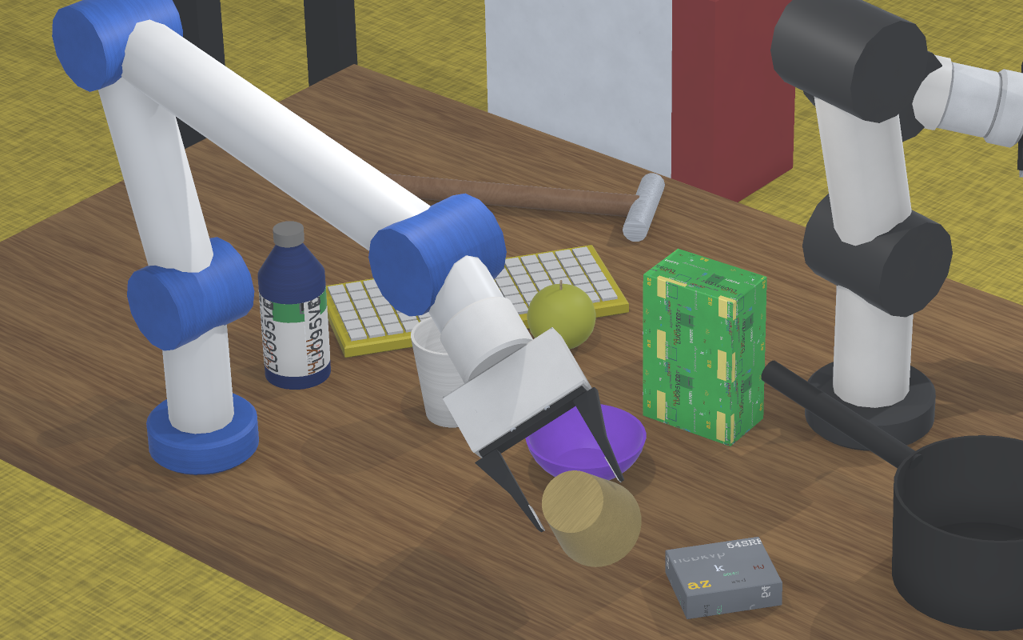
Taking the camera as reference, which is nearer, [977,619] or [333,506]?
[977,619]

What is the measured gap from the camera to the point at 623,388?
293.6 cm

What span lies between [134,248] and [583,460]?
0.649 m

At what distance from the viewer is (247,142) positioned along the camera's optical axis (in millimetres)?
2605

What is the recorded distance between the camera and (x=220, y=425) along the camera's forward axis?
282.0 centimetres

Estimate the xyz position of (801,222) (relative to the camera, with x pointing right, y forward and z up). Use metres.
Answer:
(0.467, 4.766, 0.158)

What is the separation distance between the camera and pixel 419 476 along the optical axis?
2807mm

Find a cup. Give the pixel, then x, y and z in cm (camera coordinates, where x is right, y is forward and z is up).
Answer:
[591, 518], at (6.5, 240.5, -16.1)

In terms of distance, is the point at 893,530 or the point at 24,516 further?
the point at 24,516

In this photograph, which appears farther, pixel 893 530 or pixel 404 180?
pixel 404 180

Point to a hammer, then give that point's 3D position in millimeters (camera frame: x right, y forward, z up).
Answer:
(550, 198), at (42, 3242, 133)

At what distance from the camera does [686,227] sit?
321.9 centimetres

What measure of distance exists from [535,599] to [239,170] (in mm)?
899

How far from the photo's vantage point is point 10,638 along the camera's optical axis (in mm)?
3842

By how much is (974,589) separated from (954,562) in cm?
3.1

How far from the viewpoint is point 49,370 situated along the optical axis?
2.990 meters

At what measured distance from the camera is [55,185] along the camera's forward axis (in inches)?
194.19

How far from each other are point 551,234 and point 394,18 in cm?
232.5

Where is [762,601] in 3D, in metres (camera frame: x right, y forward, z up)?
(0.221, 2.609, -0.248)
